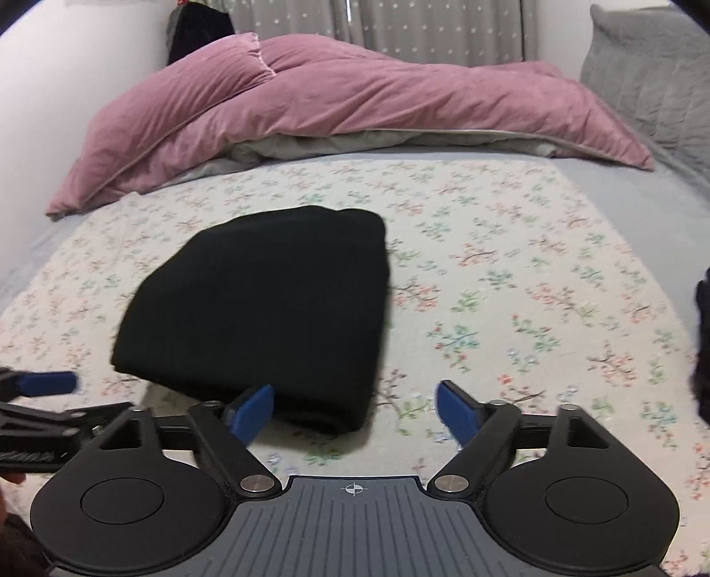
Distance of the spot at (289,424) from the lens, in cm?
24.1 centimeters

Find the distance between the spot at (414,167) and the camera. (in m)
0.610 meters

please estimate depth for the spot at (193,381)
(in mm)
214 millimeters

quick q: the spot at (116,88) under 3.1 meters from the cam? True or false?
true

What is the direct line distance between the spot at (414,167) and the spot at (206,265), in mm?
477 millimeters

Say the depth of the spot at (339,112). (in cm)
63.4 centimeters

